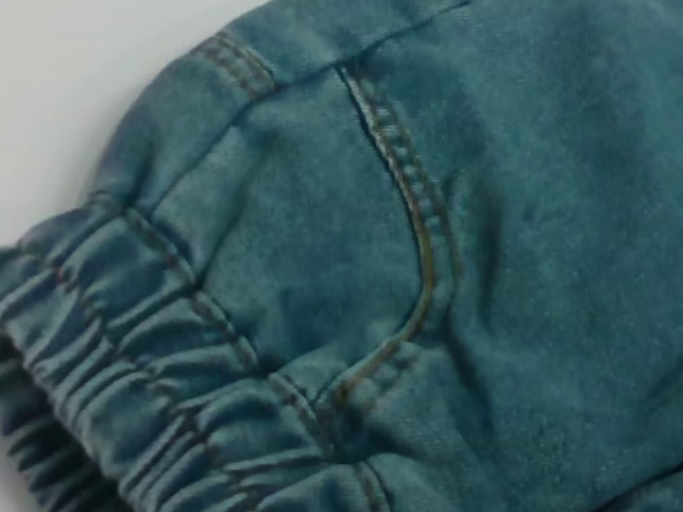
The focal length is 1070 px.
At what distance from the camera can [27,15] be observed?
0.284 metres

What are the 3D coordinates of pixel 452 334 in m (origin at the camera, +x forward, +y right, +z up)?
(0.255, 0.026, -0.019)

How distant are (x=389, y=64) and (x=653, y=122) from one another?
84 millimetres

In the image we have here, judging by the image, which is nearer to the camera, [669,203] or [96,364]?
[96,364]

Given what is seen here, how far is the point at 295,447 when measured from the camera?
22.1 cm

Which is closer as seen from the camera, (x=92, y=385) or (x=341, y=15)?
(x=92, y=385)

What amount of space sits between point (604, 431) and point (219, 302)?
9.3 cm

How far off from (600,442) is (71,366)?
0.117 meters

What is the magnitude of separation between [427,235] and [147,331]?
8.0cm

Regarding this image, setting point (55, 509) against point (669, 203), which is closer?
point (55, 509)

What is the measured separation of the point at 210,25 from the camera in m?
0.300

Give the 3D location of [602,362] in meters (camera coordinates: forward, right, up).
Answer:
(0.267, 0.066, -0.027)

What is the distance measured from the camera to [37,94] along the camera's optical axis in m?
0.272

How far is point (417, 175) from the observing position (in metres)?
0.283

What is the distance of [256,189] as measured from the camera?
0.859 feet

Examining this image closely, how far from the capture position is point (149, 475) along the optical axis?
8.24 inches

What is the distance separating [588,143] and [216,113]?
109mm

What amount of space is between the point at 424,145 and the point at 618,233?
59mm

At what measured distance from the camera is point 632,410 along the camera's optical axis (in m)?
0.256

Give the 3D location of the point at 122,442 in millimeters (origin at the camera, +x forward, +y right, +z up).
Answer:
(212, -42, -36)

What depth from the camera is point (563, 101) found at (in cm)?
31.2
